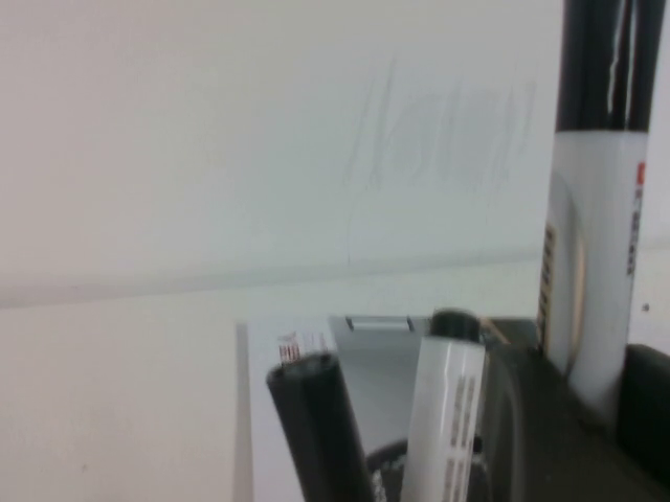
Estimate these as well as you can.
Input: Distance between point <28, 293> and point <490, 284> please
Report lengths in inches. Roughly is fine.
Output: My estimate is 13 inches.
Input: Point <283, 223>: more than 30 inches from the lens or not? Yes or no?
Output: No.
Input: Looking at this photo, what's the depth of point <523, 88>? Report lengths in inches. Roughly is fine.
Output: The depth is 18 inches.
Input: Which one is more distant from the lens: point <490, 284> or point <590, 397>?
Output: That's point <490, 284>.
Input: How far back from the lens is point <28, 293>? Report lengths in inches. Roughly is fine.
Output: Point <28, 293> sits about 17 inches away.
